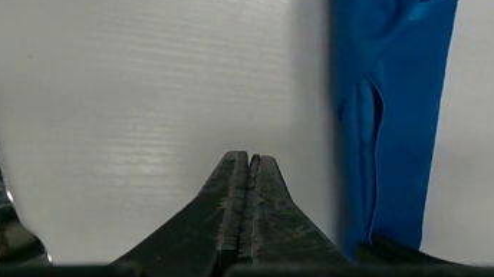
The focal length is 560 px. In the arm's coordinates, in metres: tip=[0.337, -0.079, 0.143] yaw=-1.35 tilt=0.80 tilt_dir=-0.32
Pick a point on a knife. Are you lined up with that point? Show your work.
Knife: pixel (17, 246)
Where the gripper would land if lowered straight down: (128, 82)
Offset right in the image ≈ -0.056 m
Offset up in the image ≈ -0.070 m
Image right, in the arm's axes = (cos(yaw), sin(yaw)) = (cos(-1.35), sin(-1.35)) = (0.219, -0.976)
Image up, in the arm's axes = (-sin(yaw), cos(yaw)) = (0.976, 0.219)
Move = offset right · image right + offset up · image up = -0.056 · (0.219, -0.976) + (-0.070) · (0.976, 0.219) = (-0.081, 0.039) m
New position = tip + move = (0.337, -0.079) + (-0.081, 0.039) = (0.256, -0.040) m
Length of the move = √((-0.081)² + 0.039²) = 0.090 m
Lined up (within 0.02 m)? 0.090 ≥ 0.02, so no
